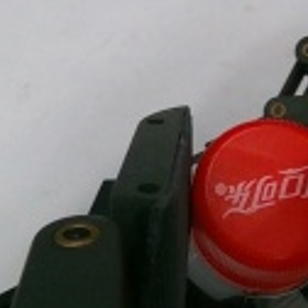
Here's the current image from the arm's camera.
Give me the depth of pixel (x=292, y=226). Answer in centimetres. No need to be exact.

10

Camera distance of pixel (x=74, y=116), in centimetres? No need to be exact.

32

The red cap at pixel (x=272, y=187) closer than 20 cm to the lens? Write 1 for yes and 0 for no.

1

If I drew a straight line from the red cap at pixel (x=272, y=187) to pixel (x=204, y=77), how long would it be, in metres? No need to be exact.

0.24

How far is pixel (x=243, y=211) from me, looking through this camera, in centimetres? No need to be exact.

10

